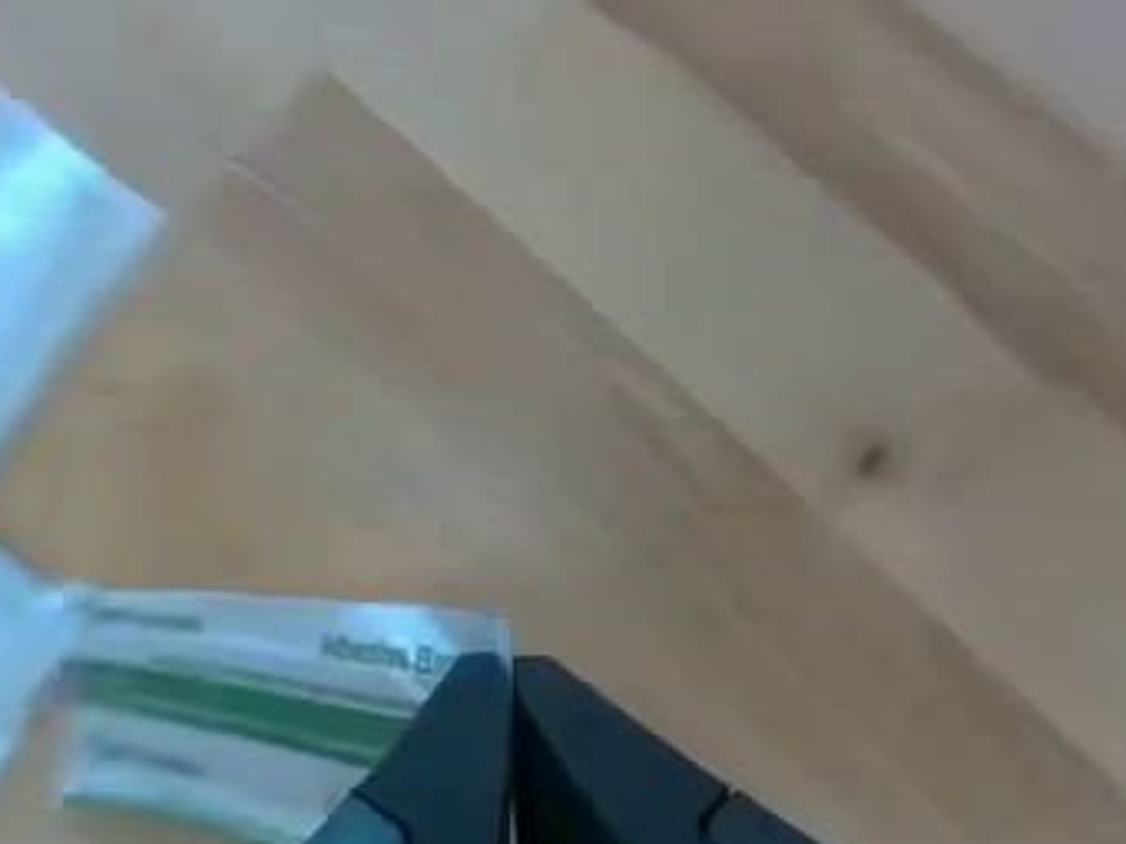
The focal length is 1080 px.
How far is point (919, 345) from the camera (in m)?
0.139
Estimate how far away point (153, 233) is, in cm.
15.9
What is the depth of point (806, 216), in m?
0.142
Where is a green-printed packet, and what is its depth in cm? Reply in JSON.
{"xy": [273, 719], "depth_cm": 15.8}
